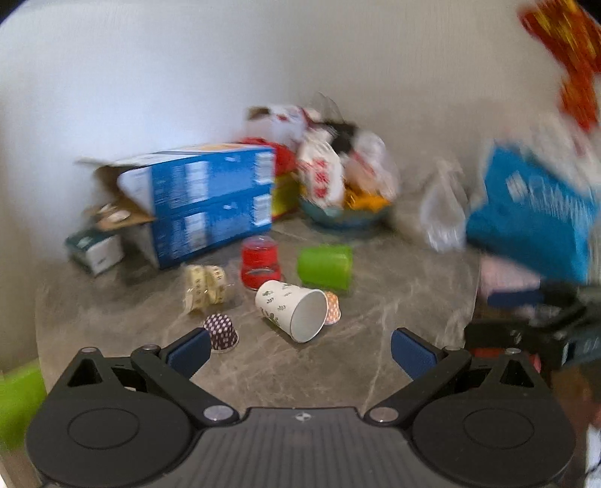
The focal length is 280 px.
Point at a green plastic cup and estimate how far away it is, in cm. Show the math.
Pixel: (326, 266)
Endpoints: (297, 266), (352, 267)
Apparent span = sqrt((352 - 297)^2 + (267 - 266)^2) = 55 px
True span ≈ 8.9 cm
Distance from the camera = focal length * true span / apparent span = 280 * 8.9 / 55 = 45.3 cm
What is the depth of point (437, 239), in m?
0.598
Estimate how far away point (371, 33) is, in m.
0.774
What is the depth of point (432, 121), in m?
0.812
